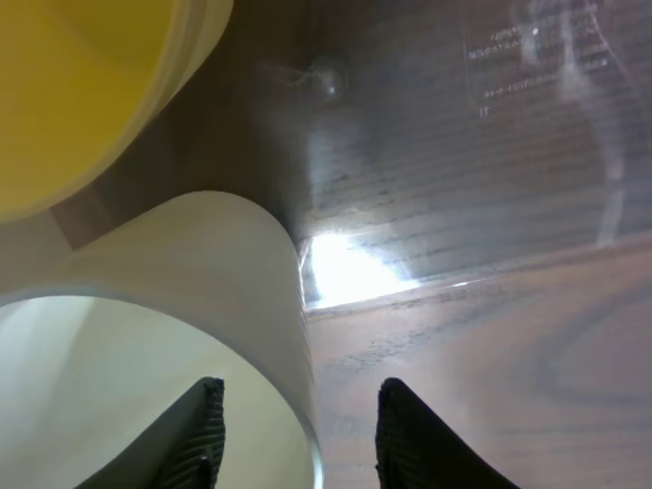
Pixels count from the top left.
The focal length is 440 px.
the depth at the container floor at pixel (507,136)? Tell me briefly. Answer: 0.140 metres or so.
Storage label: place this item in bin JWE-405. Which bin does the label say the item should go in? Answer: The item should go in bin JWE-405.
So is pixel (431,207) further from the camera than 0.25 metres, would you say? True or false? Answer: false
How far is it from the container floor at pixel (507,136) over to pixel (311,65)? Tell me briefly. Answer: Roughly 0.064 metres in a straight line.
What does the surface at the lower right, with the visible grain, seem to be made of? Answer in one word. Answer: Wood
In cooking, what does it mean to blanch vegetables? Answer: Boil briefly, then cool in ice water
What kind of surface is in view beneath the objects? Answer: They are on a brown wood-grain surface, part of which looks darker and shiny.
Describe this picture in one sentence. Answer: A close view from above shows part of a white round container and part of a yellow one on a brown surface, with two black gripper fingers at the bottom edge.
